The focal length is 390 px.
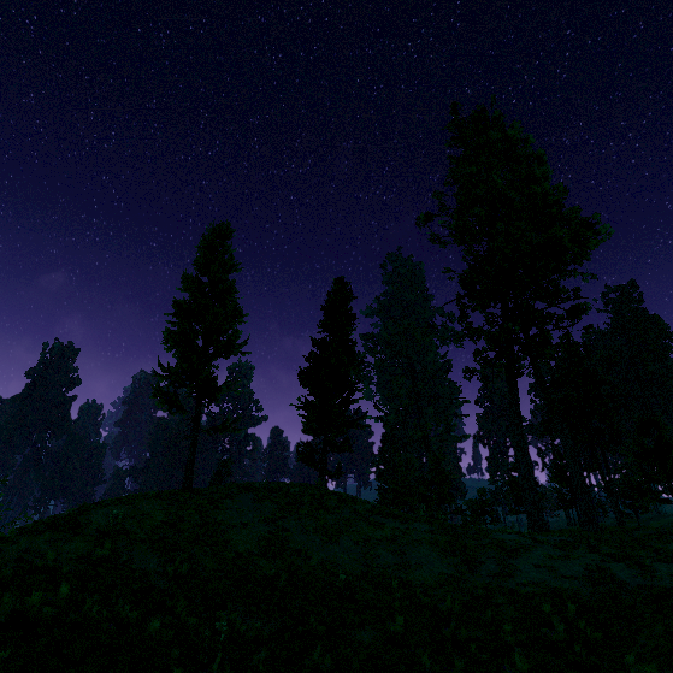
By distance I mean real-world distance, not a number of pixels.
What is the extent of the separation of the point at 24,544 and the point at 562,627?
15.1m

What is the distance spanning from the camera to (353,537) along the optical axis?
15.9 metres

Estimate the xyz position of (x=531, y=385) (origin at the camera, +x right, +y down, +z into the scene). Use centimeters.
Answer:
(3756, 970, 7639)

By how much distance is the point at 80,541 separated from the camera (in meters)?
11.6

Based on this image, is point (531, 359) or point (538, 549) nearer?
point (538, 549)

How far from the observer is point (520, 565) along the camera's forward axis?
566 inches

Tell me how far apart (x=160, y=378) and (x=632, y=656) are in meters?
20.5

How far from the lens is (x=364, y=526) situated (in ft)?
56.4

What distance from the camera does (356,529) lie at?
16.8 m

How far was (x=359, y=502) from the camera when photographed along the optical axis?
20.5 m

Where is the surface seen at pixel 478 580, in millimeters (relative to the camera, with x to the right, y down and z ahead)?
(4790, 8318, 13110)

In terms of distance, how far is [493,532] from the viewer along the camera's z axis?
19448 mm

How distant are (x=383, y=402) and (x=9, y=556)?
230 feet

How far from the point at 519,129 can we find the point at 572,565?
3768 cm

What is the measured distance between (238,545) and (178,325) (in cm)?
1211

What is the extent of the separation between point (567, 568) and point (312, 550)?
9.19m

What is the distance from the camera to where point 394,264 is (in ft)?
254

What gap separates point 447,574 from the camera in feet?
44.2

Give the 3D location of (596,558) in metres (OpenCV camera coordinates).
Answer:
(10.00, 8.59, 15.17)
